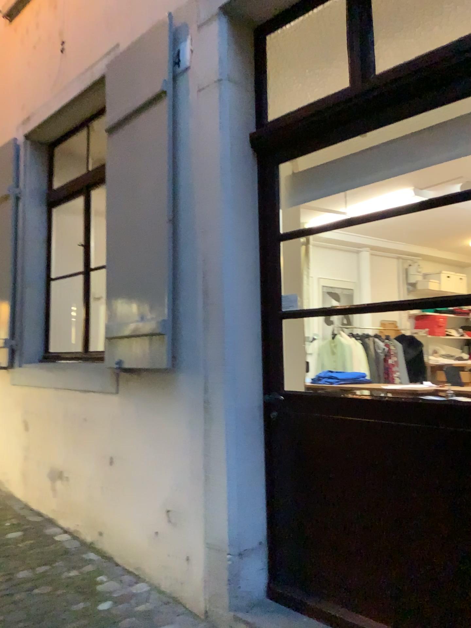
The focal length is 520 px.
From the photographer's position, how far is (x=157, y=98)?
104 inches

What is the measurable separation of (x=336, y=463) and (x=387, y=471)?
24 cm

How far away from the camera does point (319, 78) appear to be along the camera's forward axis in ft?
7.54

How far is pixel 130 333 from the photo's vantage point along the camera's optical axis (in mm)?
2723

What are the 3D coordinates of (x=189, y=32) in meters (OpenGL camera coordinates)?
(-0.23, 1.36, -2.58)

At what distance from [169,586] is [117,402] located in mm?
971

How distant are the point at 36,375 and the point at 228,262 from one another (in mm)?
2045

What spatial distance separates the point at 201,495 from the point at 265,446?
0.37m

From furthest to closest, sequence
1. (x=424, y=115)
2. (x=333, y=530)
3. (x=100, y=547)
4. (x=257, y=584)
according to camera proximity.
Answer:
(x=100, y=547) → (x=257, y=584) → (x=333, y=530) → (x=424, y=115)

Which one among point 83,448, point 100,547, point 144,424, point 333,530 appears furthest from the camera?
point 83,448

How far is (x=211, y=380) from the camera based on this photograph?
2367 millimetres

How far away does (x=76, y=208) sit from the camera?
390 cm

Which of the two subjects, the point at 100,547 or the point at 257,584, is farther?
the point at 100,547

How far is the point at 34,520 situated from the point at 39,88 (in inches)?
122

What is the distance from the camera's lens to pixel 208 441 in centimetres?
236

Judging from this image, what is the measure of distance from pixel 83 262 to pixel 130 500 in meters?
1.72

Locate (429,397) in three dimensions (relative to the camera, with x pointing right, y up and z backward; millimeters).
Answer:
(697, -323, -1868)

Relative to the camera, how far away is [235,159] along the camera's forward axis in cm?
241

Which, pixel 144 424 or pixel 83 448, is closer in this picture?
pixel 144 424

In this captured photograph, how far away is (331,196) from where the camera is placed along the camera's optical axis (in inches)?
90.4

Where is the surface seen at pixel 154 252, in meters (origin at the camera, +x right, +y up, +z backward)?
(-0.40, 0.27, -2.59)

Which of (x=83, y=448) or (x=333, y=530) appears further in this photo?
(x=83, y=448)

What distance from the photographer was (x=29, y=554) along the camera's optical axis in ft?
9.45
